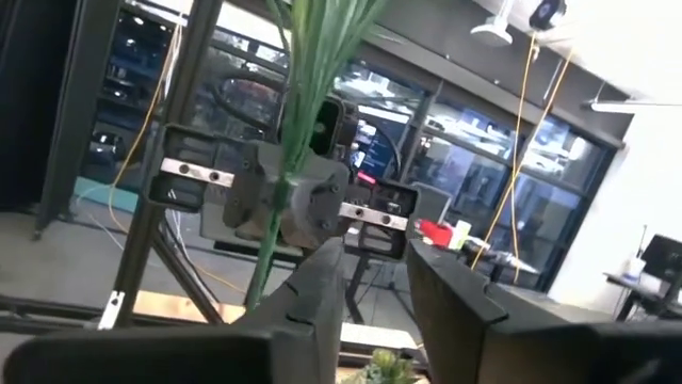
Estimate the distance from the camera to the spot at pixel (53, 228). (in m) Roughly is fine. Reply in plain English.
Along the camera's viewing axis, the spot at pixel (53, 228) is 2.4 m out.
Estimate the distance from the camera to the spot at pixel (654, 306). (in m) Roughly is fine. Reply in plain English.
Along the camera's viewing axis, the spot at pixel (654, 306) is 2.7 m out.
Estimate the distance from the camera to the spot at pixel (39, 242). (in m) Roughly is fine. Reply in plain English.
Along the camera's viewing axis, the spot at pixel (39, 242) is 2.2 m out.
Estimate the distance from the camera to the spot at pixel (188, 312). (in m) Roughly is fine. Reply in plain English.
Along the camera's viewing axis, the spot at pixel (188, 312) is 0.8 m out.
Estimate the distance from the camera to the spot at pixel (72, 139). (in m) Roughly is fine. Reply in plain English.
Along the camera's viewing axis, the spot at pixel (72, 139) is 2.5 m out.
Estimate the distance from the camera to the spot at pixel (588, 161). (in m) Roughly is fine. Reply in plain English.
Along the camera's viewing axis, the spot at pixel (588, 161) is 4.4 m out.
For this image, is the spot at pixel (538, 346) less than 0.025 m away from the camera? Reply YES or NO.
NO
